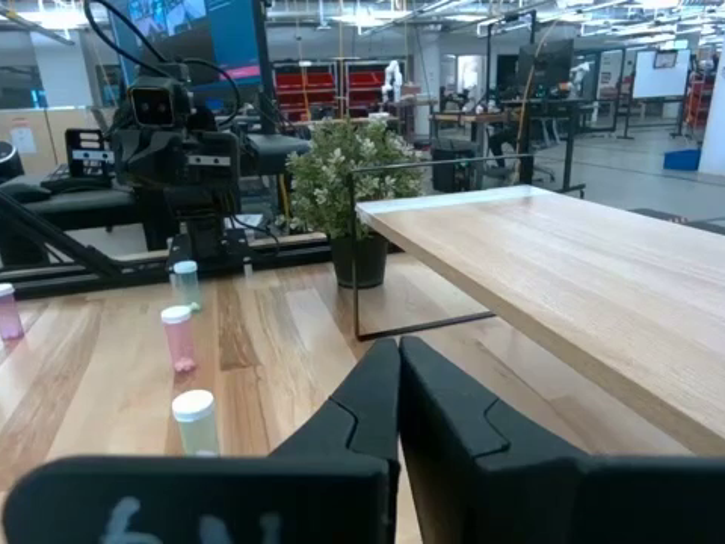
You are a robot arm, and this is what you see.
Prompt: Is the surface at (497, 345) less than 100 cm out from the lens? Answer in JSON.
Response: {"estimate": true}

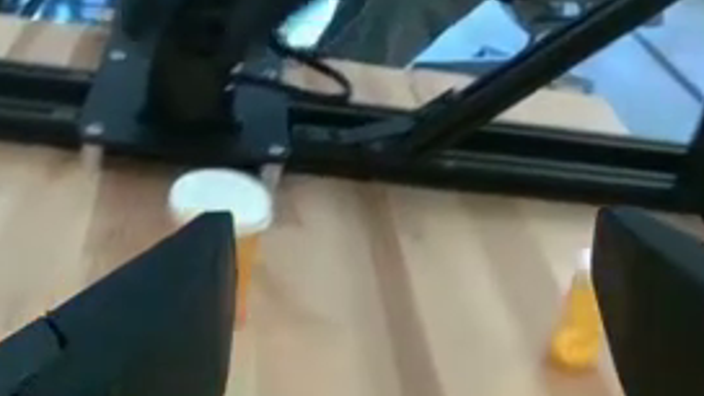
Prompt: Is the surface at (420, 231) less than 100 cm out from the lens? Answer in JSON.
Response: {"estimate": true}

